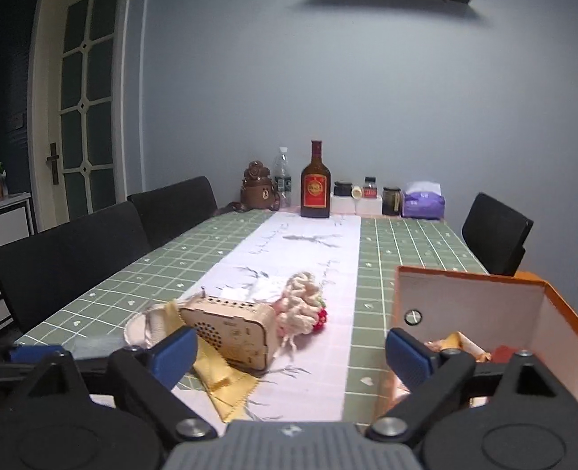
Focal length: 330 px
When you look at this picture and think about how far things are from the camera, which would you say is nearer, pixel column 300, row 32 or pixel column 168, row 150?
Pixel column 300, row 32.
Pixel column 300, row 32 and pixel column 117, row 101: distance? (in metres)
0.86 meters.
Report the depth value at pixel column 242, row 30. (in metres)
1.13 meters.
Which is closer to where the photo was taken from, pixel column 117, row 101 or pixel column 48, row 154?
Pixel column 117, row 101.
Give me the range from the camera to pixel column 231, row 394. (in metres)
0.33 meters.
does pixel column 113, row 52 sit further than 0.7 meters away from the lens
Yes.
